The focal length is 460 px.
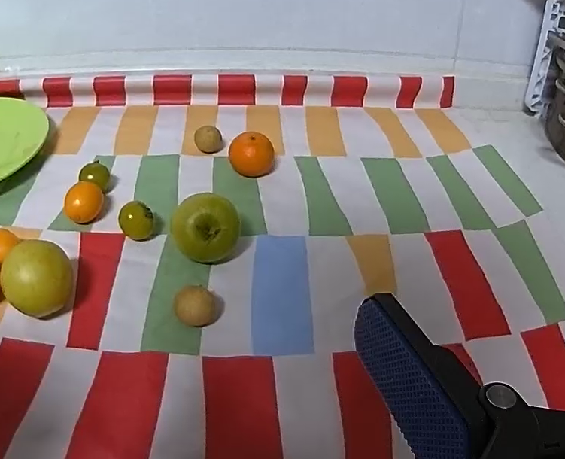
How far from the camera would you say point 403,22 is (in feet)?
1.683

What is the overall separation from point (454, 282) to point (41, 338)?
0.295 meters

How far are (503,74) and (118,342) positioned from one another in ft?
1.903

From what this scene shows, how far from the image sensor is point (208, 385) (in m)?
0.259

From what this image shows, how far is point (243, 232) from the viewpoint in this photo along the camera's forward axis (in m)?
0.364

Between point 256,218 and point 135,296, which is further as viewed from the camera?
point 256,218

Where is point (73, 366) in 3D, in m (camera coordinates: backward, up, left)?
(-0.253, -0.087, 0.121)

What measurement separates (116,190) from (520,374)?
0.358 metres

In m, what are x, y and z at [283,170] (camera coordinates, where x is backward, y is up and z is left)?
(-0.434, 0.055, -0.001)

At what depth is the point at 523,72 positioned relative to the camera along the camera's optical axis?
576mm

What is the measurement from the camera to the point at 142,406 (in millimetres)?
241

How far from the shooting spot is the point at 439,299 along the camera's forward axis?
32.8 cm

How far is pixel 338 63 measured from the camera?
533 mm

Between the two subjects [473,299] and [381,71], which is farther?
[381,71]

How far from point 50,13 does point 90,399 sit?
0.435 m

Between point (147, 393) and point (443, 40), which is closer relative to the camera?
point (147, 393)

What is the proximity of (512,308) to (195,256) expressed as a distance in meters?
0.243

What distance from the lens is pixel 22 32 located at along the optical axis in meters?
0.452

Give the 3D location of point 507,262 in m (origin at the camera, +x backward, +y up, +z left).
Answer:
(-0.359, -0.033, -0.192)

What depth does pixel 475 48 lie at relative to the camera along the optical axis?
546 millimetres

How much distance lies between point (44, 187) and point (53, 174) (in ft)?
0.074

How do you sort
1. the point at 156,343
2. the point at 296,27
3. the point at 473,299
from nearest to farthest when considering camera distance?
the point at 156,343 < the point at 473,299 < the point at 296,27

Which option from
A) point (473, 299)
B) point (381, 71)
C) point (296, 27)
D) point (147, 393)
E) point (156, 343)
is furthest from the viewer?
point (381, 71)
